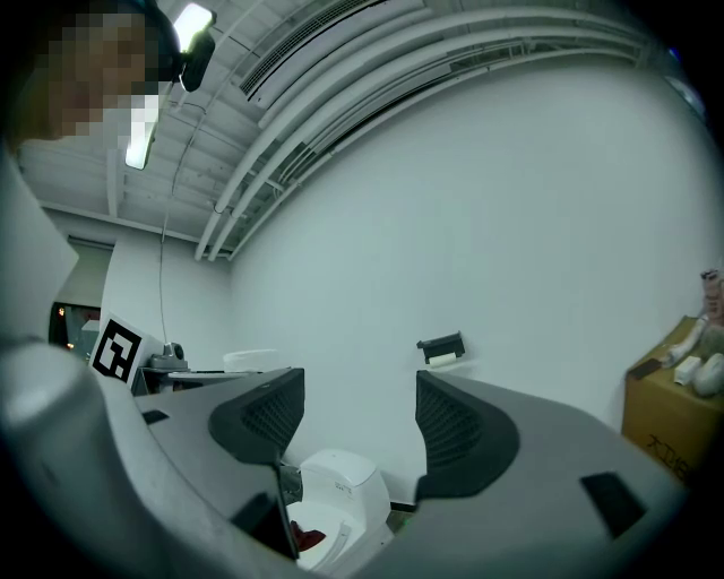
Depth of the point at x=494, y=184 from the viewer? 65.2 cm from the camera.
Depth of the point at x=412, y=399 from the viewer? 72.5 cm from the camera.
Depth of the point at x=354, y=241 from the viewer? 103.3 cm from the camera.
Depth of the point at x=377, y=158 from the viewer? 104.5 cm from the camera.
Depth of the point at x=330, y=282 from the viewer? 108.6 cm from the camera.
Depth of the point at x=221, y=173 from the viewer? 128.3 cm from the camera.
